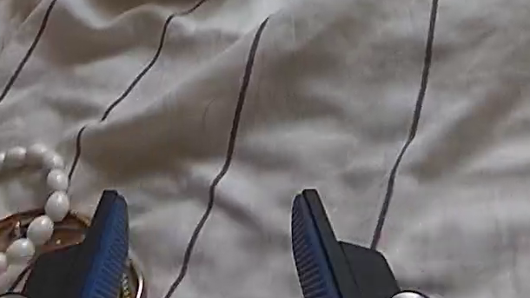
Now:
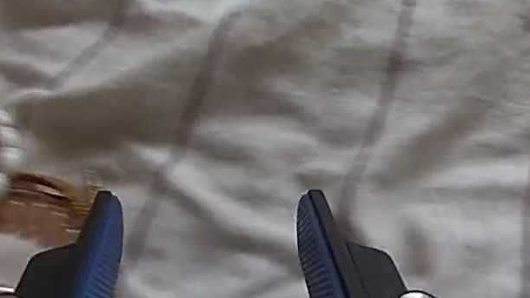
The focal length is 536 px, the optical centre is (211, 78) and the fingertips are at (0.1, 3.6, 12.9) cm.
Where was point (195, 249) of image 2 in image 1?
[245, 257]
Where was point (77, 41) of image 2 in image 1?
[124, 70]
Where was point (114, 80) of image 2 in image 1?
[158, 104]
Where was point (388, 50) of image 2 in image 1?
[422, 39]
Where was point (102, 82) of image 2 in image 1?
[148, 108]
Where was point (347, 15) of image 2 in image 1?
[375, 10]
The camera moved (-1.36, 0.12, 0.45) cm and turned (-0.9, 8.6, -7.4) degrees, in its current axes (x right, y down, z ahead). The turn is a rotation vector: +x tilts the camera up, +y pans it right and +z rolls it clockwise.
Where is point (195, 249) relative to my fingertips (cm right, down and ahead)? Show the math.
Same point in image 1: (245, 257)
Lens distortion: small
With the camera's turn undone = (245, 257) rotated by (0.9, -8.6, 7.4) degrees = (142, 246)
Disparity in x = 142 - 195 = -53 px
Pixels from centre = 142 - 211 = -69 px
Depth = (focal length * move right - pixels from centre * move ahead) / disparity = (536 * (-1.36) - (-69) * 0.45) / (-53) = (-728.96 - (-31.05)) / (-53) = -697.91 / (-53) = 13.2 cm
Right of the camera ~ -0.4 cm
Down from the camera ~ 4.4 cm
Offset = (right, down, depth) - fingertips = (-0.4, 4.4, 13.2) - (0.1, 3.6, 12.9) = (-0.5, 0.8, 0.3) cm
Between the fingers? yes
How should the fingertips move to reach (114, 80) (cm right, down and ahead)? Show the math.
Same point in image 1: (158, 104)
Lens distortion: small
With the camera's turn undone = (158, 104) rotated by (0.9, -8.6, 7.4) degrees = (73, 84)
Disparity in x = 73 - 114 = -41 px
Pixels from centre = 73 - 211 = -138 px
Depth = (focal length * move right - pixels from centre * move ahead) / disparity = (536 * (-1.36) - (-138) * 0.45) / (-41) = (-728.96 - (-62.1)) / (-41) = -666.86 / (-41) = 16.3 cm
Right of the camera = (x - centre x) * depth / focal length = (114 - 211) * 16.3 / 536 = -2.9 cm
Down from the camera = (y - centre y) * depth / focal length = (80 - 78) * 16.3 / 536 = 0.1 cm
Offset = (right, down, depth) - fingertips = (-2.9, 0.1, 16.3) - (0.1, 3.6, 12.9) = (-3.0, -3.5, 3.4) cm
Between the fingers? no
